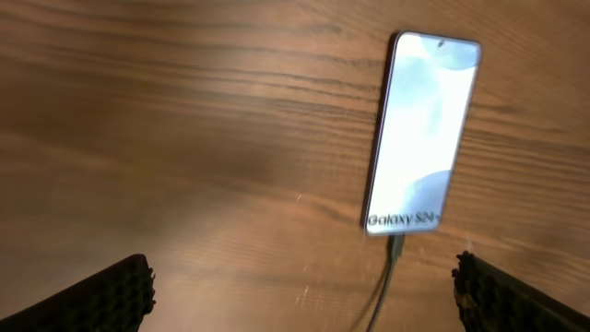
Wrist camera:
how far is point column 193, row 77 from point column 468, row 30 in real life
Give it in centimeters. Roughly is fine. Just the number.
21
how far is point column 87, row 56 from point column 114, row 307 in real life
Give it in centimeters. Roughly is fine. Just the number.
15
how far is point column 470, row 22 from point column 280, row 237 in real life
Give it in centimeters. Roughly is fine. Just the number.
22
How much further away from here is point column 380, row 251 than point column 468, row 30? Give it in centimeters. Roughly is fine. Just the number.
4
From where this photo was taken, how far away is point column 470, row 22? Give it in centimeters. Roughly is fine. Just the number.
23
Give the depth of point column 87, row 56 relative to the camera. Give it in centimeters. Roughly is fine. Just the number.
17
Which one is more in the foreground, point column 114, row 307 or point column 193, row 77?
point column 114, row 307
